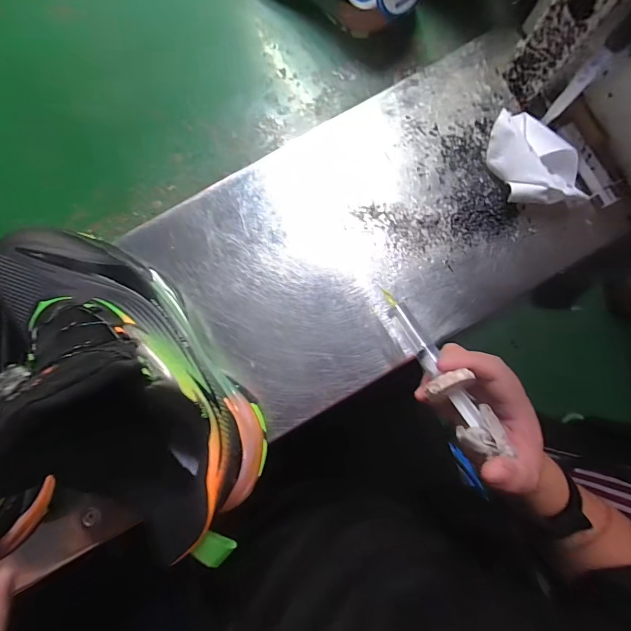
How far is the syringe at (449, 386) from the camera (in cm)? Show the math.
Opposite edges: (384, 289), (492, 457)
Real size ≈ 14.3 cm
Apparent size = √((492 - 384)² + (457 - 289)²) = 200 px
Focal length ≈ 380 px
Distance = focal length × real size / apparent size = 380 × 14.3 / 200 = 27.2 cm
